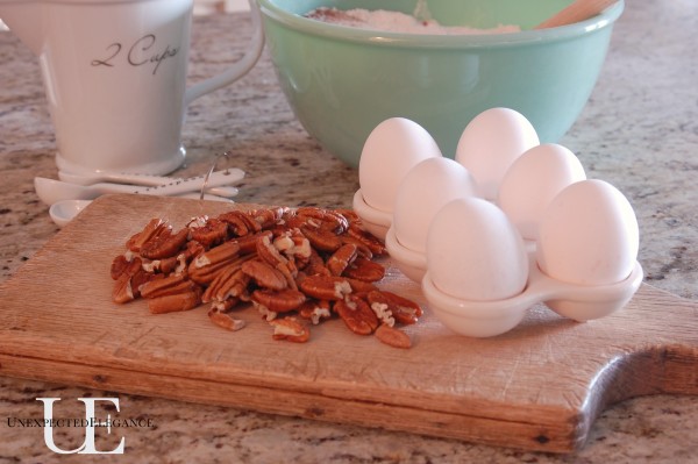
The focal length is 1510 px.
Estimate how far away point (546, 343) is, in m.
0.703
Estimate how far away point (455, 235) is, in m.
0.681
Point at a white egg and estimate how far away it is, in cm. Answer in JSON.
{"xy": [589, 235], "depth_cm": 68.5}
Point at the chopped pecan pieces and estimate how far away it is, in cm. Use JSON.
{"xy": [265, 272], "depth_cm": 74.3}
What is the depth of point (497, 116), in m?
0.783
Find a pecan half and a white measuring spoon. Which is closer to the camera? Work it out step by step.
Pecan half: at (168, 286), depth ≈ 75.0 cm
White measuring spoon: at (97, 190), depth ≈ 91.5 cm
Depths: 75.0 < 91.5
Answer: pecan half
